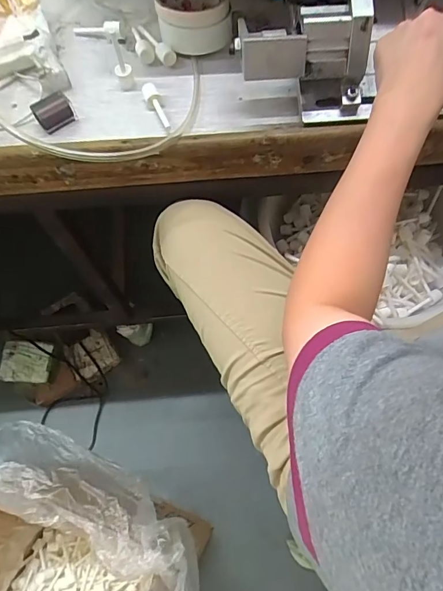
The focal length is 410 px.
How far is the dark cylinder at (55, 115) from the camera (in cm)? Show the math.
Endpoints: (37, 121), (71, 103)
Real size ≈ 4.3 cm
Size in pixels = √((71 − 37)² + (121 − 103)²) = 38 px
Depth = focal length × real size / size in pixels = 410 × 4.3 / 38 = 46.4 cm
